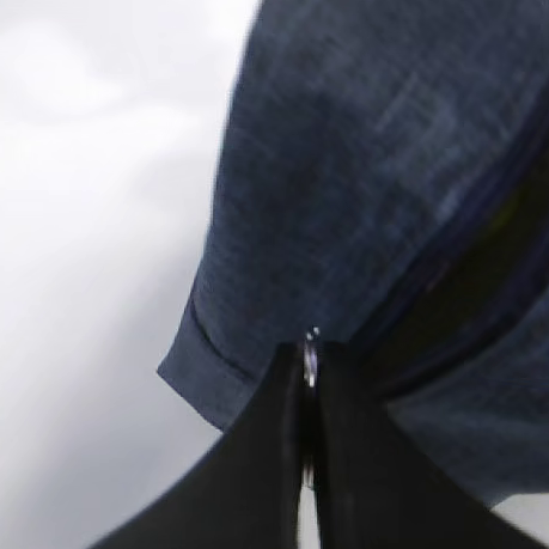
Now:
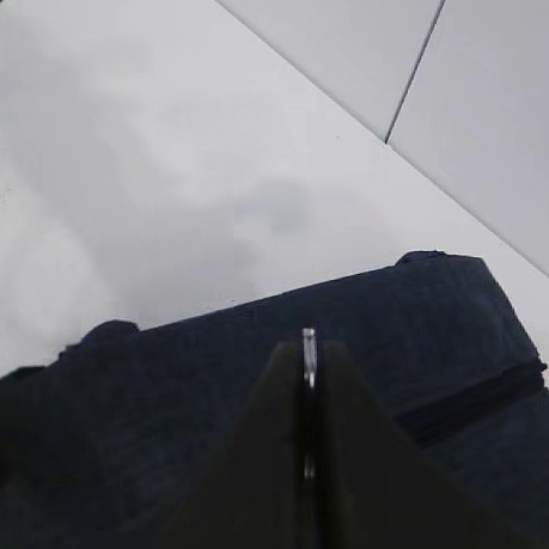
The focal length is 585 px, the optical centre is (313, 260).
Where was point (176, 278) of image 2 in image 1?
[175, 142]
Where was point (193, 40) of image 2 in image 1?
out of view
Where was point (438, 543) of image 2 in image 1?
on the gripper
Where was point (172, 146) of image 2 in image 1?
[133, 43]
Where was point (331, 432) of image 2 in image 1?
on the gripper
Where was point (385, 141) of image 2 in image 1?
out of view
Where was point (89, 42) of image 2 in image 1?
out of view
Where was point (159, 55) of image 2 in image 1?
out of view
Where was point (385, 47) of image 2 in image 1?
out of view
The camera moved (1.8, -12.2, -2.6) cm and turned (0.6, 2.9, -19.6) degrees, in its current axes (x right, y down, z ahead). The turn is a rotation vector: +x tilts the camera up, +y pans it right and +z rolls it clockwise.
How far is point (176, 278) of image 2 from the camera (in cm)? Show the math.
Match in image 1: (175, 142)
Lens distortion: small
Corrected for the turn = (175, 142) rotated by (-0.6, -2.9, 19.6) degrees = (192, 102)
Parallax in y = 102 − 278 = -176 px
Pixels from centre = 102 − 260 = -158 px
Depth = (focal length × move down − pixels from centre × move ahead) ÷ parallax = (585 × (-12.2) − (-158) × (-2.6)) ÷ (-176) = (-7137 − 410.8) ÷ (-176) = -7547.8 ÷ (-176) = 42.9 cm
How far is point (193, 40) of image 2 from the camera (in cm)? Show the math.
Match in image 1: out of view, so can't triangulate
Estimated depth ≈ 63.0 cm
